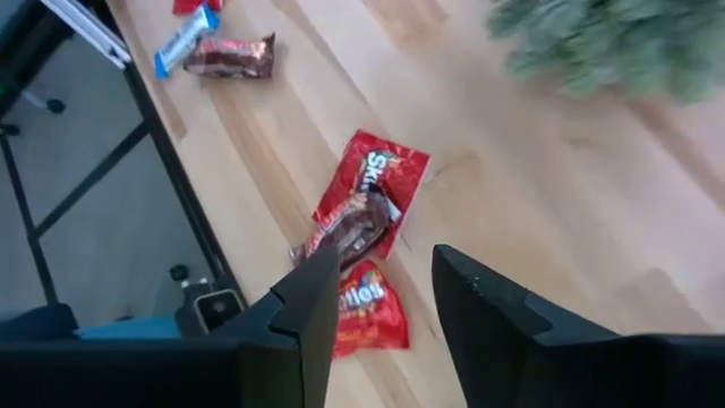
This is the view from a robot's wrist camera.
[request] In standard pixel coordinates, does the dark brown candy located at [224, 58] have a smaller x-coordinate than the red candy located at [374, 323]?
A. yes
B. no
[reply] A
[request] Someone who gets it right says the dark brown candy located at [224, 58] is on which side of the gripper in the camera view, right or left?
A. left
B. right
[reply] A
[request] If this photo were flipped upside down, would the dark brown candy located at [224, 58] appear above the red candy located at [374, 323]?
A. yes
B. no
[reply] B
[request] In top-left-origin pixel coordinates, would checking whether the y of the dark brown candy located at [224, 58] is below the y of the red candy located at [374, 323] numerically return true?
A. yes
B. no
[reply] A
